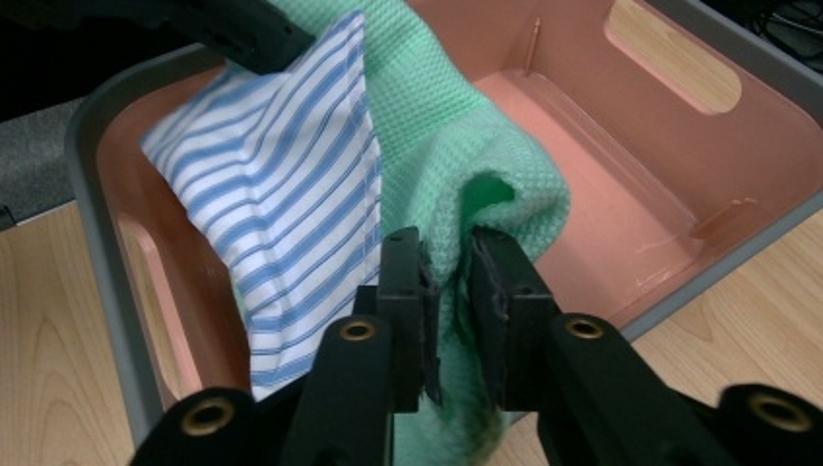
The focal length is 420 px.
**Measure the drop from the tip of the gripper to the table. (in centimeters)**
10.7

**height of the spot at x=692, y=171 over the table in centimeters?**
2.4

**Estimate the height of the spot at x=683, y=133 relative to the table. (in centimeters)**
3.6

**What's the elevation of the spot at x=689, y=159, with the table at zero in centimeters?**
2.8

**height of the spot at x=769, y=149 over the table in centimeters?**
5.9

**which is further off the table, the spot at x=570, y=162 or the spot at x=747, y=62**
spot at x=747, y=62

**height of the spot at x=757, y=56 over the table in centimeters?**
8.2

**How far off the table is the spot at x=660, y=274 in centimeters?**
0.0

